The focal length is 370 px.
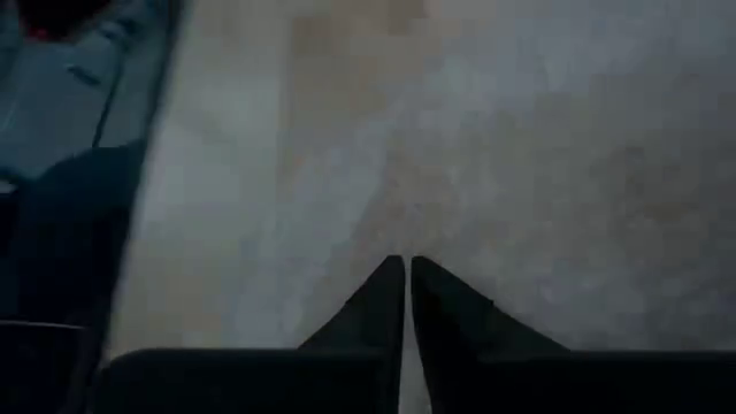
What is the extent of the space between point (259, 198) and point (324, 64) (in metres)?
0.084

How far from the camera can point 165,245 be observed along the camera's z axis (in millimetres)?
220

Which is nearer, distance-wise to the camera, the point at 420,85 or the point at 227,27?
the point at 420,85

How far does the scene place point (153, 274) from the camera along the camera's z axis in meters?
0.214

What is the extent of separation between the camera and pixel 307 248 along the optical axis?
0.166m

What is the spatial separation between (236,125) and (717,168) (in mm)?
225

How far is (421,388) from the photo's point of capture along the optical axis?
120mm

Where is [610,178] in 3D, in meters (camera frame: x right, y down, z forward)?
(0.076, -0.009, 0.117)

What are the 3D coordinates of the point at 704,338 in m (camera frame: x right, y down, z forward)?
(0.084, 0.033, 0.093)

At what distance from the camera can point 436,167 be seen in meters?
0.150

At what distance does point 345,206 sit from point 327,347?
0.110 metres

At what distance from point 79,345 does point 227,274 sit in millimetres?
95

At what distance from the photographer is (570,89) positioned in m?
0.135

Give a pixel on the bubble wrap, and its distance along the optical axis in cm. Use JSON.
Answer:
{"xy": [461, 197], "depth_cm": 14.0}

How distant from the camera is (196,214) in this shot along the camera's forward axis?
0.216 m

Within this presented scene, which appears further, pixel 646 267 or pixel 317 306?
pixel 317 306

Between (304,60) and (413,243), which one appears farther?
(304,60)

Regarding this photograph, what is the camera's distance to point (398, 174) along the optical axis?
0.517ft
